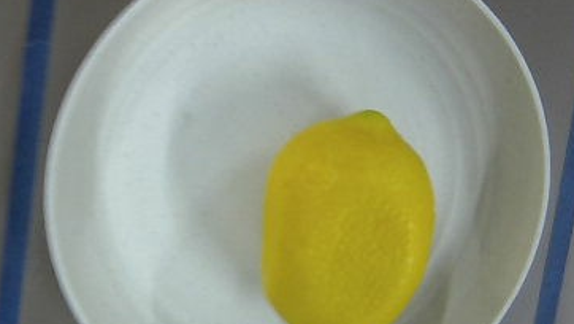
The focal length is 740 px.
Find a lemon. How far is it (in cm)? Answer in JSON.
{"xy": [349, 215], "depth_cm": 25.6}
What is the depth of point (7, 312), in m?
0.31
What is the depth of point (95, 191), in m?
0.29
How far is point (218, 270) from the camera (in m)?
0.31
